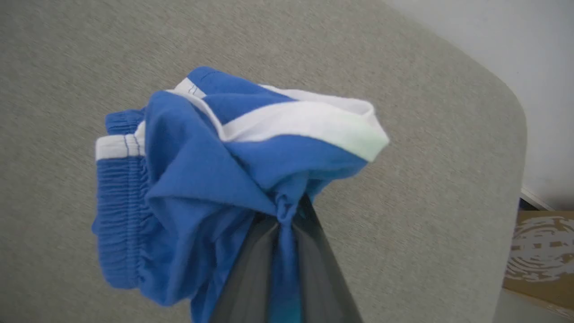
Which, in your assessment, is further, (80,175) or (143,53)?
(143,53)

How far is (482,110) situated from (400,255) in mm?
218

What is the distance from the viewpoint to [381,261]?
202 millimetres

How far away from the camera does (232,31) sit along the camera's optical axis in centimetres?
21.2

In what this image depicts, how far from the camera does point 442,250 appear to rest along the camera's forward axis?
0.218 meters

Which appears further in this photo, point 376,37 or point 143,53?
point 376,37

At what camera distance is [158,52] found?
192 mm

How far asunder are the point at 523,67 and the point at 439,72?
23.8 cm

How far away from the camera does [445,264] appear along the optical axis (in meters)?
0.216

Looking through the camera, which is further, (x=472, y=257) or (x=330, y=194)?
(x=472, y=257)

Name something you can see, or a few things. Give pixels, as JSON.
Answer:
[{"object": "garment", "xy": [202, 179]}]

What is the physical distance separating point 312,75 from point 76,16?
21.7 cm

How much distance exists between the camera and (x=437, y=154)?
23.5cm

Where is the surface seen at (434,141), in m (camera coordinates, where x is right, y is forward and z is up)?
(0.163, 0.238, 0.022)

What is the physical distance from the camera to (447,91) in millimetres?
262

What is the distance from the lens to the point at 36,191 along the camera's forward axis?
163mm

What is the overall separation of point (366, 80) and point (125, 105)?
22.7cm

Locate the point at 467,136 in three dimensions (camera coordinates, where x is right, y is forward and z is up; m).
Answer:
(0.214, 0.253, 0.029)
